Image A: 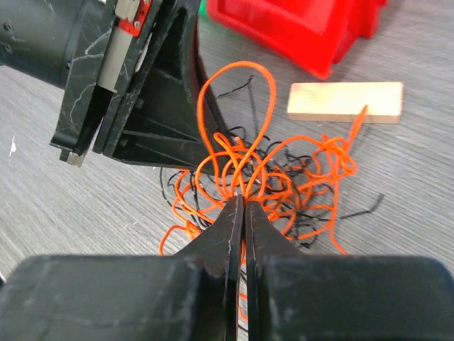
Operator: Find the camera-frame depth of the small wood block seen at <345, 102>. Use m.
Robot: 0.204 meters
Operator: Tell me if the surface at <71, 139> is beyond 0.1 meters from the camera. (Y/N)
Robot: Y
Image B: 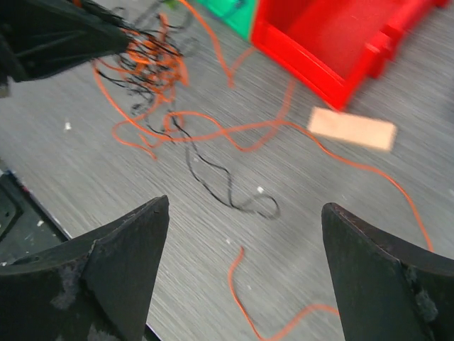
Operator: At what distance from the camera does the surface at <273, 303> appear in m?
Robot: 0.290 meters
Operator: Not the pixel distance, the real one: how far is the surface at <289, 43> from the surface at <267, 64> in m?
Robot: 0.057 meters
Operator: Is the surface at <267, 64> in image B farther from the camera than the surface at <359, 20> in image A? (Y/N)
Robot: Y
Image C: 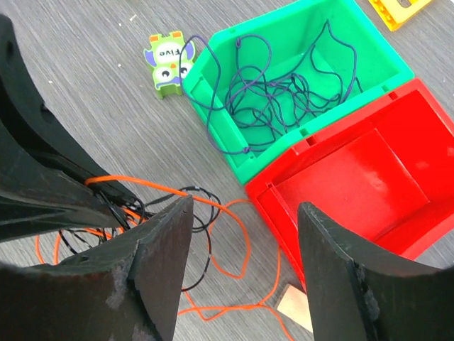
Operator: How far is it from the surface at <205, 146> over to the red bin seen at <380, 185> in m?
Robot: 0.188 meters
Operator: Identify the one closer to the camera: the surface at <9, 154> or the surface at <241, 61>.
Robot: the surface at <9, 154>
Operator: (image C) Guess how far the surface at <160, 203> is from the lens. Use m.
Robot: 0.301 meters
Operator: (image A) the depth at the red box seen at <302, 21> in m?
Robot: 0.198 meters
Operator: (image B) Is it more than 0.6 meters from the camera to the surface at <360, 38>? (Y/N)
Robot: N
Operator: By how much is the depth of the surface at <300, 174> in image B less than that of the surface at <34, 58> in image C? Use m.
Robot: 0.048 meters
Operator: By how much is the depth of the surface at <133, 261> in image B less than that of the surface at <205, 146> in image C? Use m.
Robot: 0.215 meters
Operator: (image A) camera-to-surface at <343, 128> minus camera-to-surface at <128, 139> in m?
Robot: 0.034 meters
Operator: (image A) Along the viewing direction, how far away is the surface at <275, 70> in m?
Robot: 0.249 meters
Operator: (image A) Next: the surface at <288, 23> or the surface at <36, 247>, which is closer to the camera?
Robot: the surface at <288, 23>
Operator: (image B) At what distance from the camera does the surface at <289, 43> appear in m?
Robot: 0.274 meters
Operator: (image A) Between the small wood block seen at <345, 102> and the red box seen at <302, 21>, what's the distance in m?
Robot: 0.060 meters
